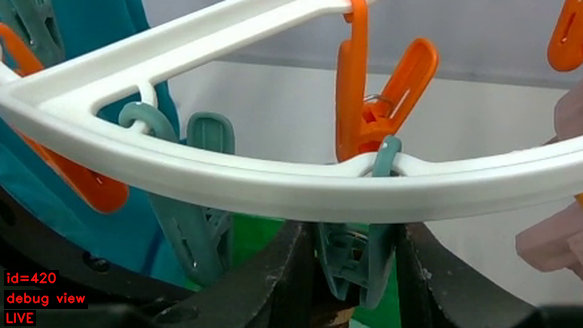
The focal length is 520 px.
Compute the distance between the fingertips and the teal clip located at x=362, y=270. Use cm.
1.5 cm

